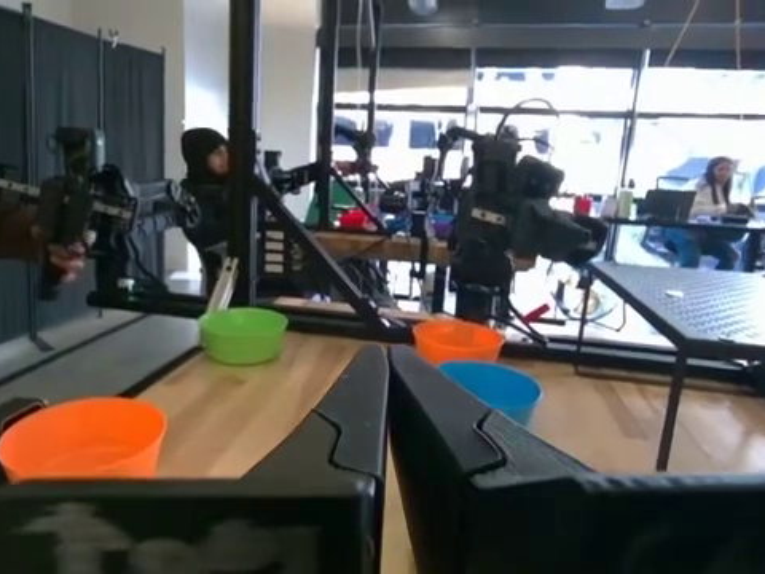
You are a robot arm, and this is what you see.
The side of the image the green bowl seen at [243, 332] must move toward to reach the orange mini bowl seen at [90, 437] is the left.
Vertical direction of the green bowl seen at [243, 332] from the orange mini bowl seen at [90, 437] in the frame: up
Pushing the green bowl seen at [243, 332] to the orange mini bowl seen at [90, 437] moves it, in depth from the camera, closer
